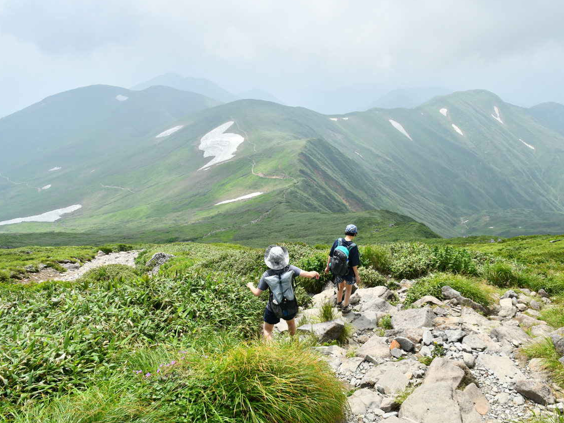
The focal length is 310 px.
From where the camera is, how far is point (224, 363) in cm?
488

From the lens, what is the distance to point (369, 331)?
878 cm

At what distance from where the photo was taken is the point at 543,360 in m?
6.02

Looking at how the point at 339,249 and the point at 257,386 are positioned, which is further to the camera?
the point at 339,249

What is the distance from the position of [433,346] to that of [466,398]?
179cm

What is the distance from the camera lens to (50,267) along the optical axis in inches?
1379

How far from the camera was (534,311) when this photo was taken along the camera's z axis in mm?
9476

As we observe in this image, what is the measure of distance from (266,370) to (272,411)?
560mm

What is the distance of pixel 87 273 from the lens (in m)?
26.0

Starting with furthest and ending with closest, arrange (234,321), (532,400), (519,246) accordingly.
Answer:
(519,246)
(234,321)
(532,400)

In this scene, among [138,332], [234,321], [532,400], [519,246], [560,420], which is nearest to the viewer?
[560,420]

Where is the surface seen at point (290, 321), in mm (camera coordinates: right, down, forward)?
(211, 2679, 7637)

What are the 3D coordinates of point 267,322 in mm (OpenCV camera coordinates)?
(-338, 2712, 7688)

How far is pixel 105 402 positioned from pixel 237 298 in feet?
17.7

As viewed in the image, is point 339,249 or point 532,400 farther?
point 339,249

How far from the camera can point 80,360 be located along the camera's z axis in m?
5.86

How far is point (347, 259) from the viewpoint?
9.65 meters

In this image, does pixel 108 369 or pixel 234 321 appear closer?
pixel 108 369

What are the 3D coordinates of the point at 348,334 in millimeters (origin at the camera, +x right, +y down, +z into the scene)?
(1800, 3299, 8331)

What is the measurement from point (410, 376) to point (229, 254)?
45.6 feet

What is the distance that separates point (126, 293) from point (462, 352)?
841cm

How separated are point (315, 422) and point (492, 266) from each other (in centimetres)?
1205

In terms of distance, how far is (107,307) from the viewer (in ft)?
26.7
